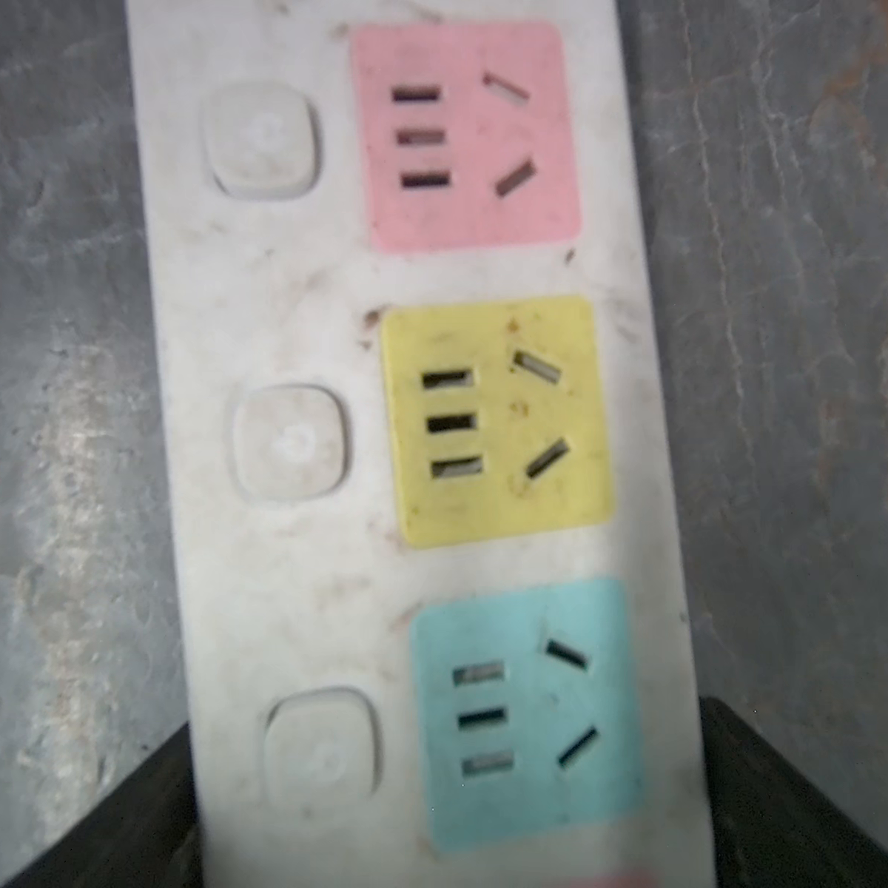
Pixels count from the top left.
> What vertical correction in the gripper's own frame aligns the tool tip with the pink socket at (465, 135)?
Up: 93 millimeters
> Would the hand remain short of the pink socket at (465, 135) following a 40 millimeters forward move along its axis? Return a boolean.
False
